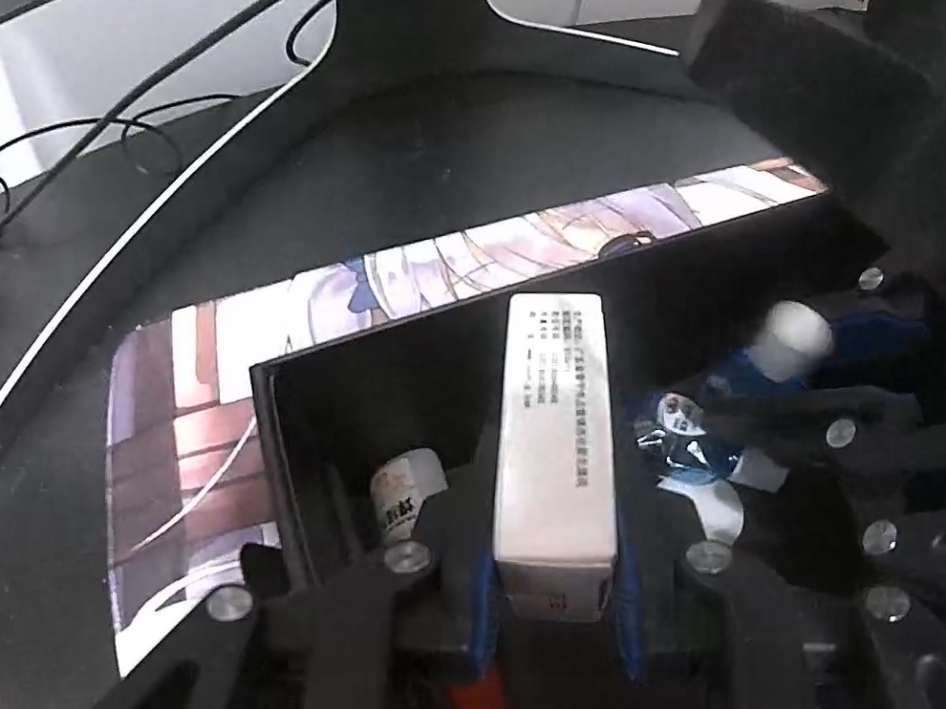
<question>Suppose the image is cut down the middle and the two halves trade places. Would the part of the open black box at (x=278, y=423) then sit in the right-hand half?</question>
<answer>yes</answer>
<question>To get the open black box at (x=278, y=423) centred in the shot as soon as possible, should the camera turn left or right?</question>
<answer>left</answer>
